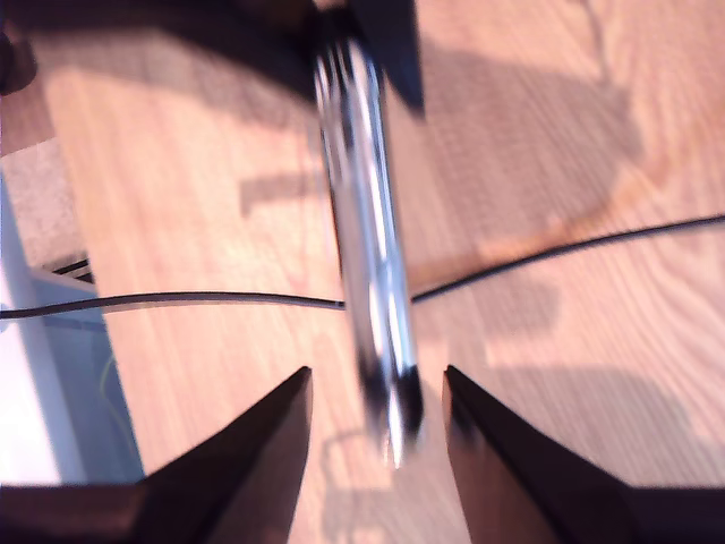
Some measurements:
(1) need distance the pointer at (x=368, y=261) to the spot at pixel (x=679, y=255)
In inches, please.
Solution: The distance is about 8.0 inches.
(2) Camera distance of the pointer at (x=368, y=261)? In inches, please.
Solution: 4.6 inches or so.
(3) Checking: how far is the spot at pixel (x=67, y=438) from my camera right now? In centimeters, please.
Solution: It's roughly 26.7 centimeters from the lens.
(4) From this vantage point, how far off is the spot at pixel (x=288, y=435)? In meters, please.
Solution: Approximately 0.104 meters.
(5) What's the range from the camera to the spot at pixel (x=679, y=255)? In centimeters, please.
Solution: Estimated at 25.3 centimeters.
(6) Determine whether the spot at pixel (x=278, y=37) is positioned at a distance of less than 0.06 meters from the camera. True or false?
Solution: false
